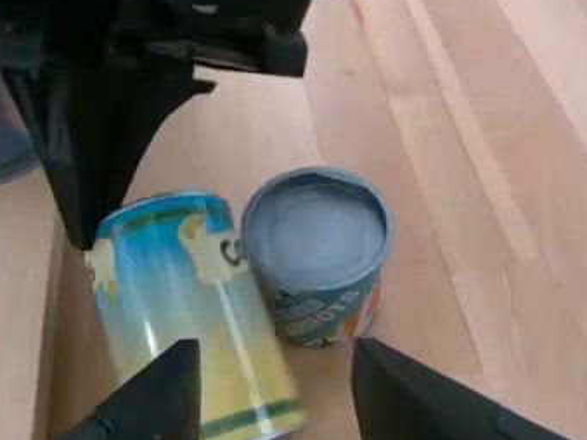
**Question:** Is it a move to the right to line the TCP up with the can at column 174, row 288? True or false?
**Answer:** False.

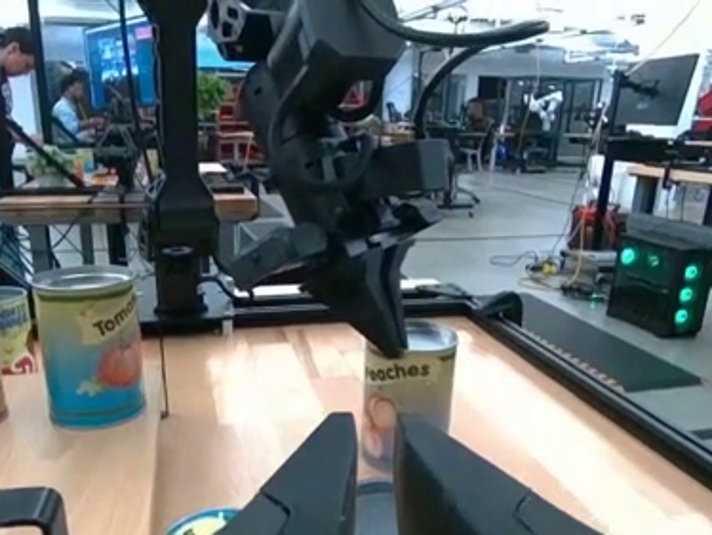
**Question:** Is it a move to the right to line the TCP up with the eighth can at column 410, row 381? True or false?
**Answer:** True.

